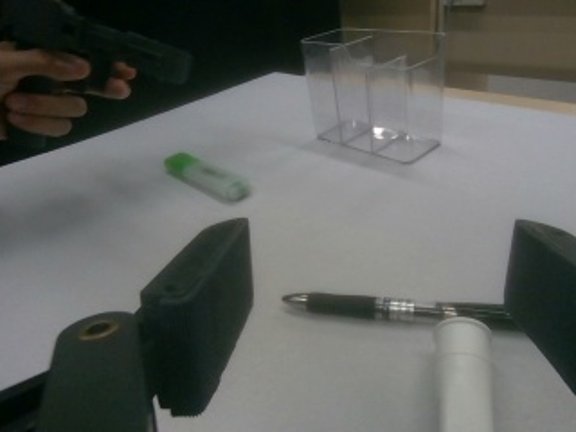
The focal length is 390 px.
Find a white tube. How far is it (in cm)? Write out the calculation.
Position in the image: (461, 333)
Opposite edges: (437, 375), (489, 373)
Apparent span = sqrt((489 - 437)^2 + (375 - 373)^2) = 52 px
Real span ≈ 2.1 cm
Depth = focal length * real span / apparent span = 390 * 2.1 / 52 = 15.8 cm
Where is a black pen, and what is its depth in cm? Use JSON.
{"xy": [355, 306], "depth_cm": 21.5}
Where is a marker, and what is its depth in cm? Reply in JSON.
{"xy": [213, 179], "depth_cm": 34.7}
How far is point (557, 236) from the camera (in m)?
0.08
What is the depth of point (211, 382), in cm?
7.2
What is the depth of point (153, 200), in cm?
35.2
